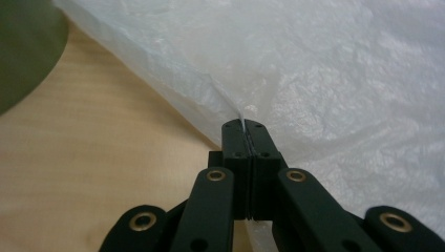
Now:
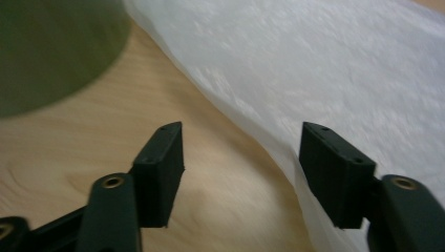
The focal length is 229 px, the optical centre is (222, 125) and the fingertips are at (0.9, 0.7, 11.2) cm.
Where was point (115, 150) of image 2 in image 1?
[44, 182]
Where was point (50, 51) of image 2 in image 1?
out of view
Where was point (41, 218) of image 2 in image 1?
out of view
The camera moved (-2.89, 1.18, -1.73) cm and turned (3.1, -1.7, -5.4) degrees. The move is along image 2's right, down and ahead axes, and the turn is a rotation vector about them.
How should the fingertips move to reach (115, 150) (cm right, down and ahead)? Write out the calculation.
Match in image 1: (44, 182)
Lens distortion: small
Without the rotation = (44, 182) rotated by (-3.1, 1.7, 5.4) degrees = (47, 177)
Parallax in x = 47 - 115 = -68 px
Pixels from centre = 47 - 222 = -175 px
Depth = (focal length * move right - pixels from centre * move ahead) / parallax = (229 * (-2.89) - (-175) * (-1.73)) / (-68) = (-661.81 - 302.75) / (-68) = -964.56 / (-68) = 14.2 cm
Right of the camera = (x - centre x) * depth / focal length = (115 - 222) * 14.2 / 229 = -6.6 cm
Down from the camera = (y - centre y) * depth / focal length = (150 - 125) * 14.2 / 229 = 1.6 cm
From the fingertips = (right, down, depth) - fingertips = (-6.6, 1.6, 14.2) - (0.9, 0.7, 11.2) = (-7.5, 0.9, 3.0) cm
If I closed now, would that point be between the fingertips? no
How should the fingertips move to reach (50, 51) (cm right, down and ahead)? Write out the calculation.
Match in image 1: out of view, so can't triangulate
Estimated depth ~ 14.9 cm
Right of the camera = (x - centre x) * depth / focal length = (50 - 222) * 14.9 / 229 = -11.2 cm
Down from the camera = (y - centre y) * depth / focal length = (51 - 125) * 14.9 / 229 = -4.8 cm
From the fingertips = (right, down, depth) - fingertips = (-11.2, -4.8, 14.9) - (0.9, 0.7, 11.2) = (-12.1, -5.5, 3.7) cm
If I closed now, would that point be between the fingertips? no
